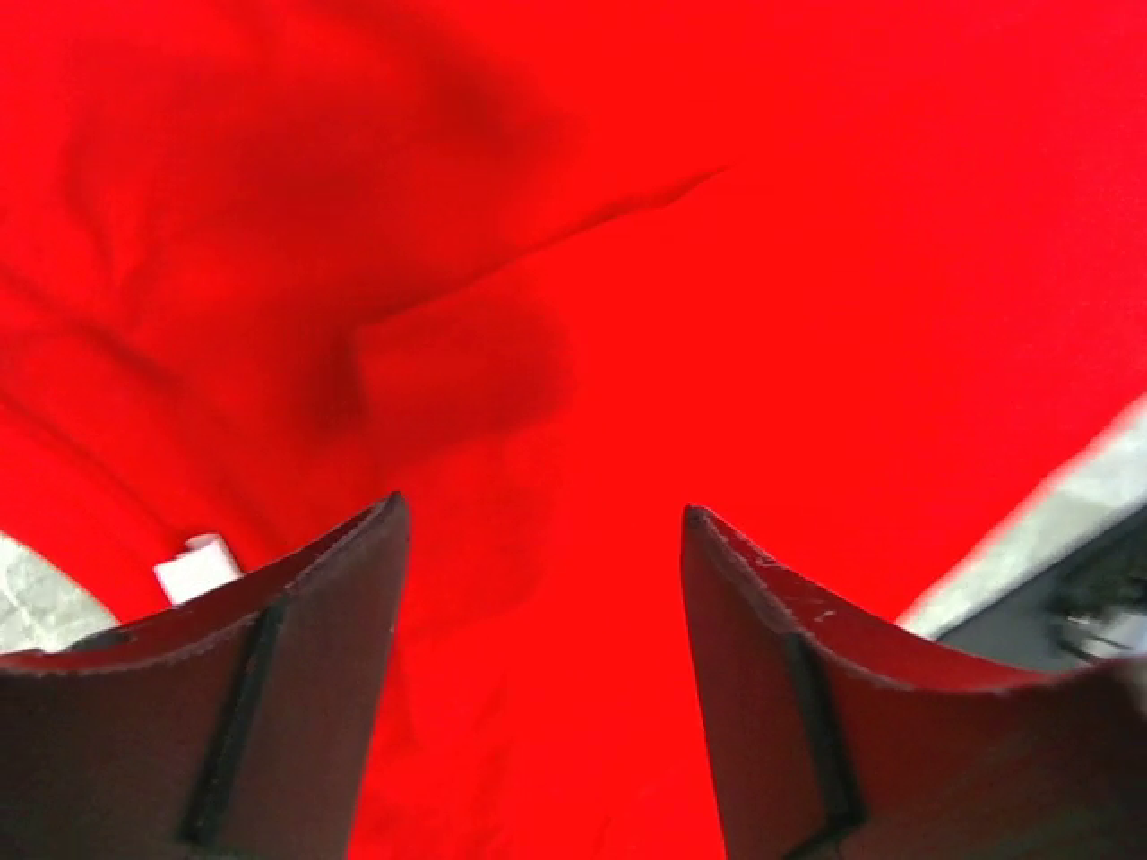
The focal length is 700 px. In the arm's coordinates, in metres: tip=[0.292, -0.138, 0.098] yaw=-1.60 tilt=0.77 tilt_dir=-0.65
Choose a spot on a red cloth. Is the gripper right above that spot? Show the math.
Red cloth: at (563, 273)
Where the gripper would land: (432, 433)
Offset right in the image ≈ 0.042 m
Offset up in the image ≈ 0.046 m
Image right, in the arm's axes = (cos(yaw), sin(yaw)) = (cos(-1.60), sin(-1.60)) = (-0.029, -1.000)
Image up, in the arm's axes = (-sin(yaw), cos(yaw)) = (1.000, -0.029)
Move = offset right × image right + offset up × image up = 0.042 × (-0.029, -1.000) + 0.046 × (1.000, -0.029) = (0.045, -0.043) m
Target = tip + move = (0.292, -0.138) + (0.045, -0.043) = (0.337, -0.181) m
Length of the move = √(0.045² + (-0.043)²) = 0.062 m
Lined up (within 0.02 m)? 0.062 ≥ 0.02, so no
